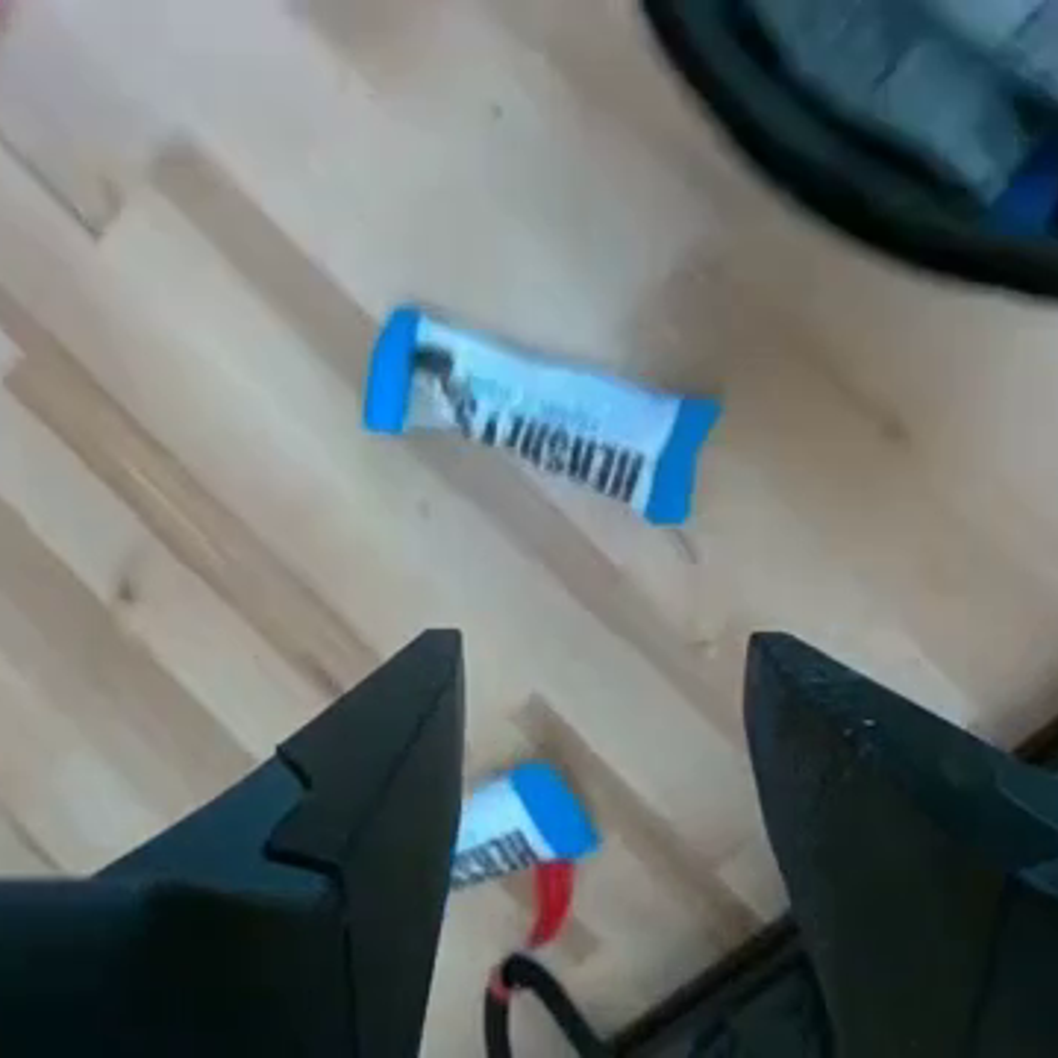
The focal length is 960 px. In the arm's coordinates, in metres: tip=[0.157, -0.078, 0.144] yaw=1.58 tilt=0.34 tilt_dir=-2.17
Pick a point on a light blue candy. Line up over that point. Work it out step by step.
Light blue candy: at (545, 421)
Going straight down, the gripper lands at: (741, 502)
Error right in the picture: about -0.048 m
Error up in the picture: about 0.020 m
Picture right, in the arm's axes = (cos(yaw), sin(yaw)) = (cos(1.58), sin(1.58)) = (-0.009, 1.000)
Picture up, in the arm's axes = (-sin(yaw), cos(yaw)) = (-1.000, -0.009)
Move = error right * picture right + error up * picture up = -0.048 * (-0.009, 1.000) + 0.020 * (-1.000, -0.009) = (-0.020, -0.048) m
Goal = tip + move = (0.157, -0.078) + (-0.020, -0.048) = (0.137, -0.126) m
Length of the move = sqrt((-0.020)^2 + (-0.048)^2) = 0.052 m
Lined up before the move (within 0.02 m)? 0.052 >= 0.02, so no
